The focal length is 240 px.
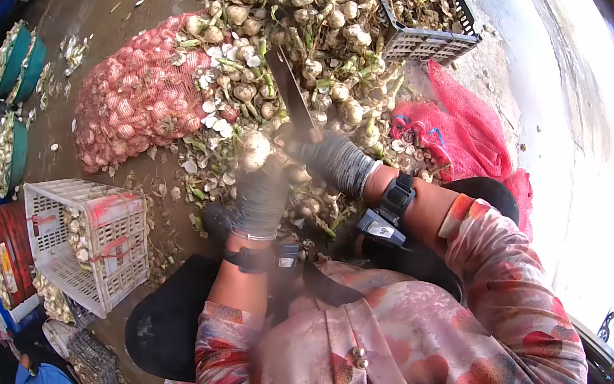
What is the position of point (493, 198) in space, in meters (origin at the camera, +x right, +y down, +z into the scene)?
(0.291, 0.006, 0.284)

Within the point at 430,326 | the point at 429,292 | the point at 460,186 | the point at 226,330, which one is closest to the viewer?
the point at 430,326

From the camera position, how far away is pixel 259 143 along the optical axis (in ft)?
0.943

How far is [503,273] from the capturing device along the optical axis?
180 mm

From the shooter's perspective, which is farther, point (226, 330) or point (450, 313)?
point (226, 330)

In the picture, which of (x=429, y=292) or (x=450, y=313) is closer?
(x=450, y=313)

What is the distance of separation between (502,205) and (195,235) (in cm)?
78.5

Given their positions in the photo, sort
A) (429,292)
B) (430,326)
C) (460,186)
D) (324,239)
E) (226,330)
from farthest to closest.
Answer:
(324,239)
(460,186)
(226,330)
(429,292)
(430,326)

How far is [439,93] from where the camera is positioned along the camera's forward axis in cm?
61.4

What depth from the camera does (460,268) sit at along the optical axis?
0.827 ft

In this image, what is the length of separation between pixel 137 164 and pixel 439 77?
1024 millimetres

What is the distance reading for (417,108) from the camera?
0.592 meters

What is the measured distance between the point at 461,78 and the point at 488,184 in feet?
1.823

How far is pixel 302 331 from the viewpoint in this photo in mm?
215

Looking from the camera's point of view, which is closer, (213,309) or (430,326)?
(430,326)

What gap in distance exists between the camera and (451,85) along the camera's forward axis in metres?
0.587

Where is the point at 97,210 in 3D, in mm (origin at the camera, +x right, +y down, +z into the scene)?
(-537, 38, 427)

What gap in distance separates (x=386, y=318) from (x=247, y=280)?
0.200 m

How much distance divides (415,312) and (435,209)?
0.422ft

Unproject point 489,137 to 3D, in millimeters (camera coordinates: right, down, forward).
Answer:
(594, -186, 586)

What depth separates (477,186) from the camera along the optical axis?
318mm

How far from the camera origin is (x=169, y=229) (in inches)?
26.68

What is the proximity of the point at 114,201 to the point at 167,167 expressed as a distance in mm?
206
